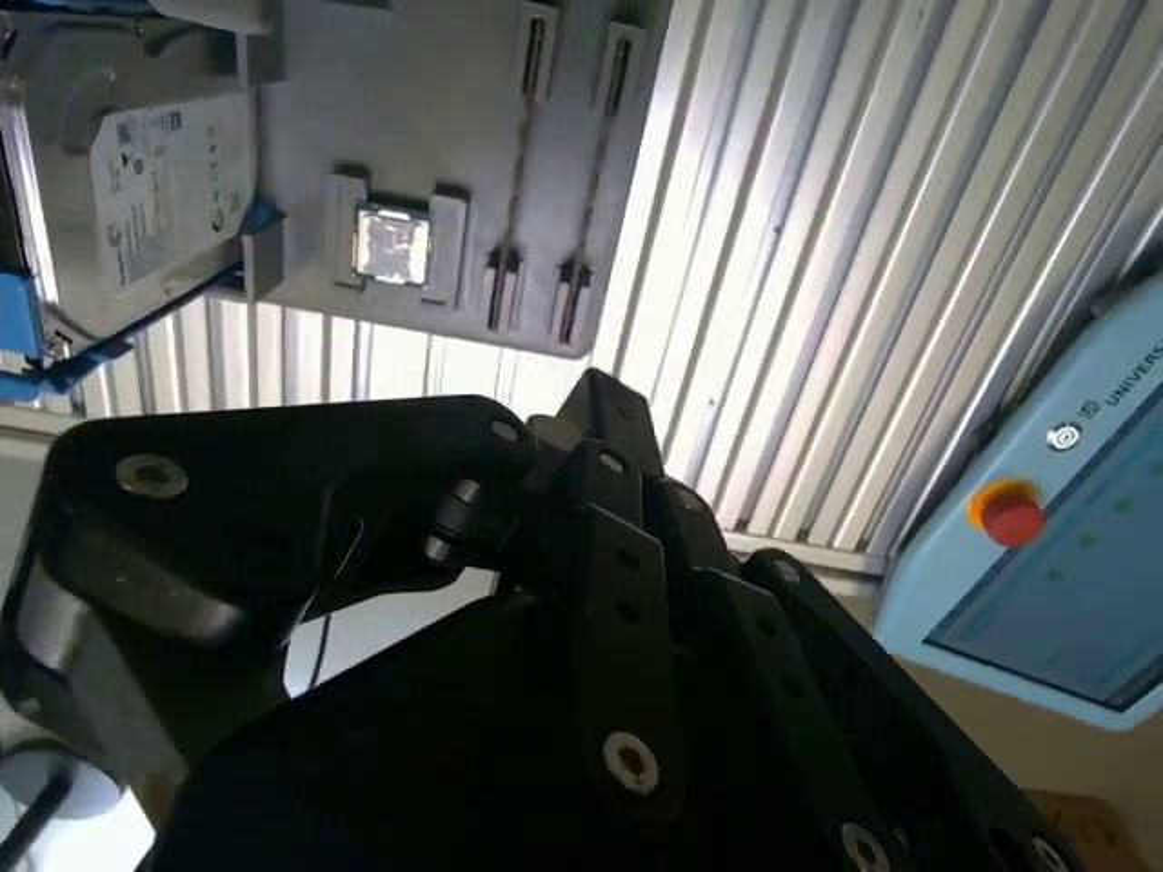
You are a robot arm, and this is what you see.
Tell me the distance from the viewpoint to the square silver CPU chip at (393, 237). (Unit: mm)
338
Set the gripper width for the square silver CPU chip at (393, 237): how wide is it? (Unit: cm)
3.6
